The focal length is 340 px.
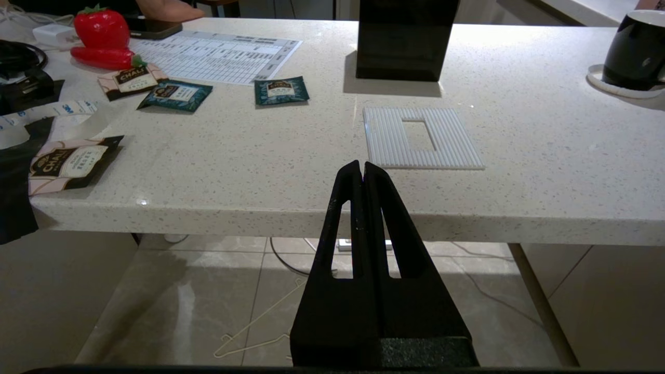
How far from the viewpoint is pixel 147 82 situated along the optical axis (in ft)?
1.653

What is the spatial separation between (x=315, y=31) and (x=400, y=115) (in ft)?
1.224

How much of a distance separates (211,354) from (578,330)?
1.202 meters

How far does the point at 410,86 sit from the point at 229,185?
1.082 ft

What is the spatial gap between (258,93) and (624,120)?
0.508 m

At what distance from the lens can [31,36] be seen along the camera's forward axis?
25.15 inches

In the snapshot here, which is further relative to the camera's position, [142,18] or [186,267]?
[186,267]

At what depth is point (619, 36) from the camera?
0.495 m

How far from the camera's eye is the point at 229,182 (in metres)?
0.347

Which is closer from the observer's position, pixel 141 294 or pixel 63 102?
pixel 63 102

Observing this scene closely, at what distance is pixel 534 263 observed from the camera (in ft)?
4.204

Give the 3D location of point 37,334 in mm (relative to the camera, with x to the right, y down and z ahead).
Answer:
(-873, 436, 979)

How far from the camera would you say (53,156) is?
1.188ft

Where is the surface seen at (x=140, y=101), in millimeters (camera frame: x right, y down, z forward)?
(-274, -122, 474)

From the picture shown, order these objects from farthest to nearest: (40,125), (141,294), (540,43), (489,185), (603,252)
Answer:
(141,294) → (603,252) → (540,43) → (40,125) → (489,185)

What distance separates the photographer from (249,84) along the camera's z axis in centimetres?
51.8

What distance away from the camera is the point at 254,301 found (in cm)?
126.3

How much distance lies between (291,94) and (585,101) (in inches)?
17.09

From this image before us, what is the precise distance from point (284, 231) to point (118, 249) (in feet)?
4.195

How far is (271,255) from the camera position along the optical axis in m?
1.407

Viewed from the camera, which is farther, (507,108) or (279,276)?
(279,276)

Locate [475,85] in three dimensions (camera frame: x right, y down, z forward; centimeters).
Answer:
(22.5, -16.0, 53.0)

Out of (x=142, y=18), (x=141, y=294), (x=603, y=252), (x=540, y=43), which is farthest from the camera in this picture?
(x=141, y=294)
